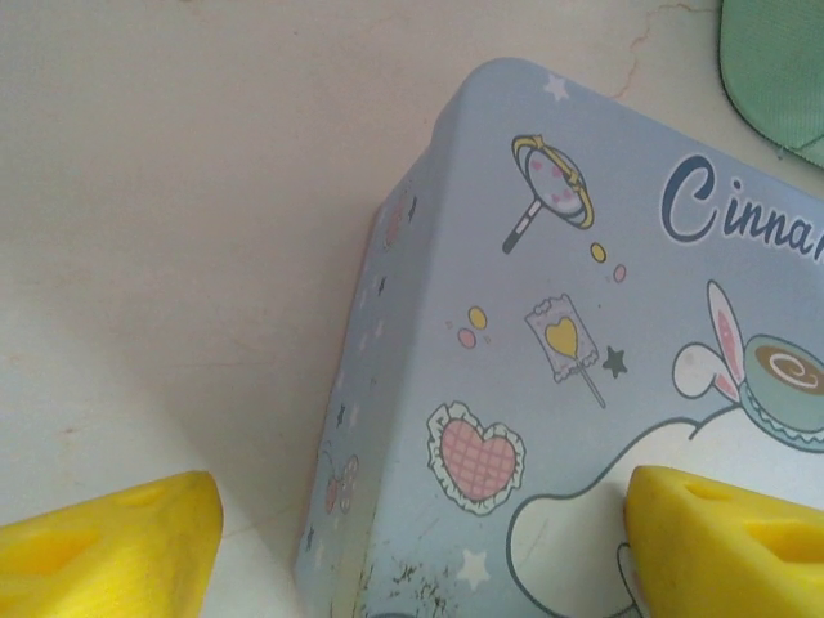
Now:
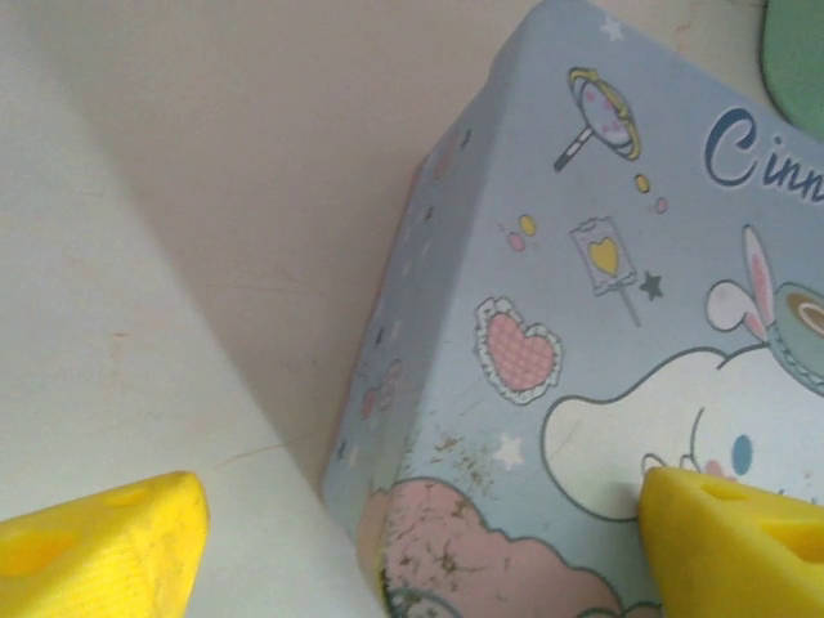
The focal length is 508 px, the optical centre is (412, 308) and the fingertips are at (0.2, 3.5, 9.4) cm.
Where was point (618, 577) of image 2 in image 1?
out of view
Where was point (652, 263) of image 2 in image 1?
[613, 337]
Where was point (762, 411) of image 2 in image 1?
[741, 474]
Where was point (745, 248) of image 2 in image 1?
[710, 306]
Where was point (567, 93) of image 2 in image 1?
[512, 164]
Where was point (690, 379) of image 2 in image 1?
[662, 454]
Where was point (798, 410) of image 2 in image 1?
[779, 467]
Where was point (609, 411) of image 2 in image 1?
[578, 505]
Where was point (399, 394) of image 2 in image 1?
[357, 502]
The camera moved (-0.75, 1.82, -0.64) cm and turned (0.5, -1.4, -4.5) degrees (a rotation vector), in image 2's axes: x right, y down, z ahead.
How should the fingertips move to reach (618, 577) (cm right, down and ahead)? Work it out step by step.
Match in image 1: out of view, so can't triangulate
Depth by eye ≈ 9.1 cm
Right of the camera = (x − centre x) × depth / focal length = (618 − 412) × 9.1 / 508 = 3.7 cm
Down from the camera = (y − centre y) × depth / focal length = (577 − 308) × 9.1 / 508 = 4.8 cm
Offset = (right, down, depth) − fingertips = (3.7, 4.8, 9.1) − (0.2, 3.5, 9.4) = (3.5, 1.3, -0.3) cm
Would closing now pinch that exact spot? maybe
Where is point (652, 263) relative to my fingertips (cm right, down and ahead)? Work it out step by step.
Match in image 1: (613, 337)
Lens distortion: small
With the camera's turn undone = (613, 337) rotated by (-0.5, 1.4, 4.5) degrees = (625, 358)
Disparity in y = 358 − 263 = 95 px
Pixels from centre = 358 − 308 = 50 px
Depth = (focal length × move down − pixels from centre × move ahead) / disparity = (508 × 1.82 − 50 × (-0.64)) / 95 = (924.56 − (-32)) / 95 = 956.56 / 95 = 10.1 cm
Right of the camera = (x − centre x) × depth / focal length = (652 − 412) × 10.1 / 508 = 4.8 cm
Down from the camera = (y − centre y) × depth / focal length = (263 − 308) × 10.1 / 508 = -0.9 cm
Offset = (right, down, depth) − fingertips = (4.8, -0.9, 10.1) − (0.2, 3.5, 9.4) = (4.6, -4.4, 0.7) cm
Would closing now pinch that exact spot? no
